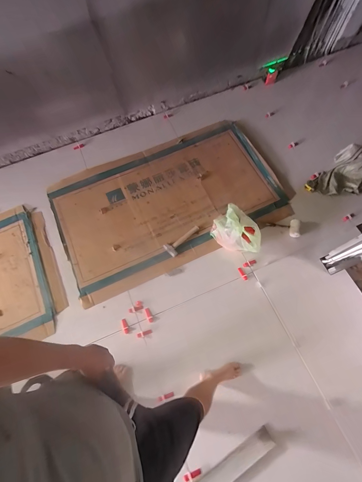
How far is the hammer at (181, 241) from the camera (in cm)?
148.6
